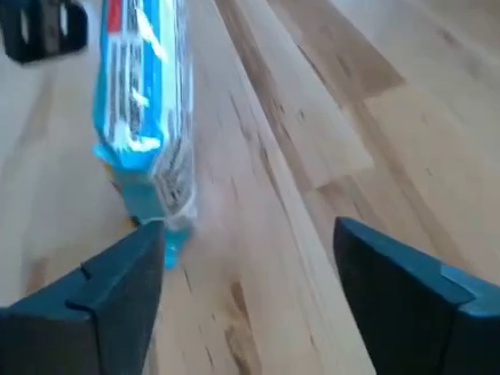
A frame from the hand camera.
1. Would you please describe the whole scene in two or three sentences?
A shiny blue and white packet with a bit of red is in the left part of the view, on a light wooden surface with darker brown grain. A blurry black object is partly visible at the top left. Two dark gripper fingers reach in from the lower left and lower right.
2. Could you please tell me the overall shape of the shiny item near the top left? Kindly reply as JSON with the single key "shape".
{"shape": "long and narrow"}
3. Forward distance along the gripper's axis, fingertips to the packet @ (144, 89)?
5.1 centimetres
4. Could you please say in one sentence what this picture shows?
The picture shows a gripper's view of a shiny blue and white packet on a wooden surface, with part of a black object at the top left.
